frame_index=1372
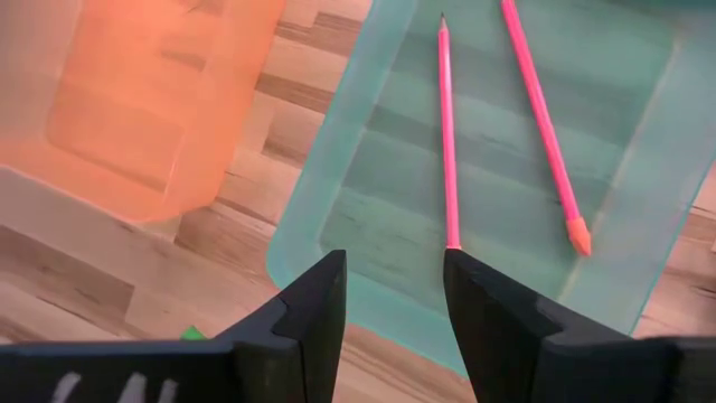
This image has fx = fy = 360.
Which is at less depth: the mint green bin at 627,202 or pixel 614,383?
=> pixel 614,383
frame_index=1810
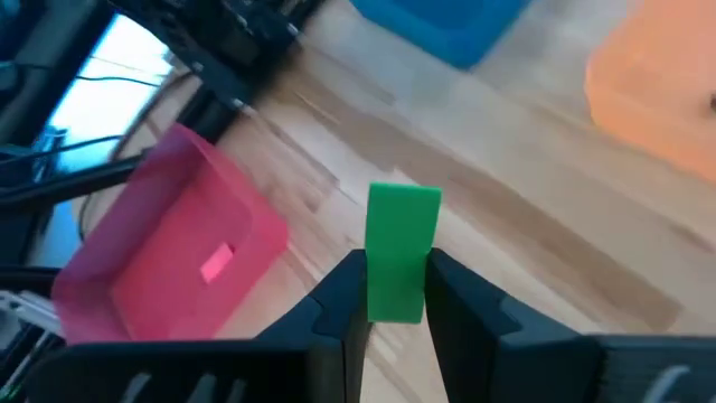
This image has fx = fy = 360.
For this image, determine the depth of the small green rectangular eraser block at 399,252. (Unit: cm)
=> 10.3 centimetres
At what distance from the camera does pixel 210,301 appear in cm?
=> 34.1 centimetres
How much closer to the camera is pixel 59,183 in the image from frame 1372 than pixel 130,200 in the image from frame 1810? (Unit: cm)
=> 11.2 centimetres
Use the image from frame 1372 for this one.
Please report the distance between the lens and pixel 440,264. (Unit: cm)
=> 25.5 centimetres
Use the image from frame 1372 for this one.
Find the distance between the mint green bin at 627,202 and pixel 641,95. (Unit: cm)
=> 7.1 centimetres
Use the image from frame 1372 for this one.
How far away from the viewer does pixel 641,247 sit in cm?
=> 23.6 centimetres
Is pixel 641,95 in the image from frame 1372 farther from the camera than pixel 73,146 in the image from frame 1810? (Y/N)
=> N
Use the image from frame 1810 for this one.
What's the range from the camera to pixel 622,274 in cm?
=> 25.2 centimetres
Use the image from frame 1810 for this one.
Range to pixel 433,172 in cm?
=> 33.0 centimetres
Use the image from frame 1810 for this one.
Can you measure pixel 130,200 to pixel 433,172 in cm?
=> 34.5 centimetres
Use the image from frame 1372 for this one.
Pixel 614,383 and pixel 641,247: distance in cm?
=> 24.4 centimetres
